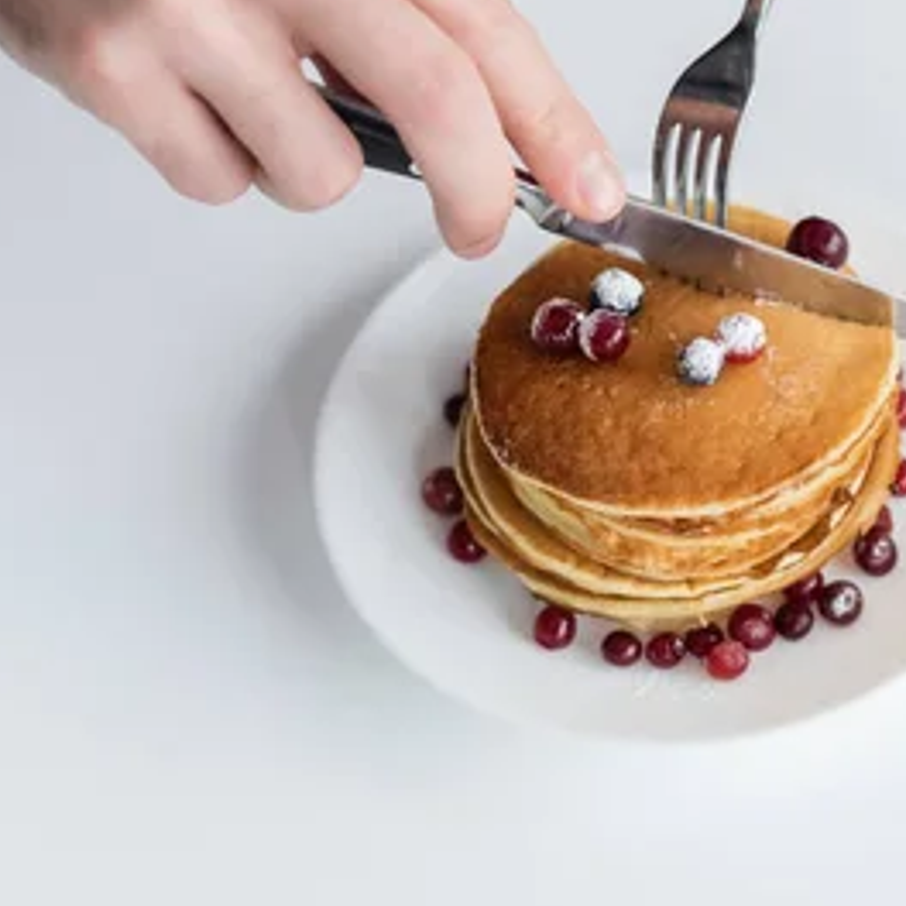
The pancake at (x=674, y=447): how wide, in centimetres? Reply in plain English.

Around 11.0 cm, I'd say.

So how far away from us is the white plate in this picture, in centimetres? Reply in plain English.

Looks like 85.4 cm.

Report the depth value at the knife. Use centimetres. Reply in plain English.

The camera is 87.4 cm from the knife.

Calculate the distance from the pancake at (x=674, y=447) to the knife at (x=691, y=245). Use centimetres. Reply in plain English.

My estimate is 5.1 cm.

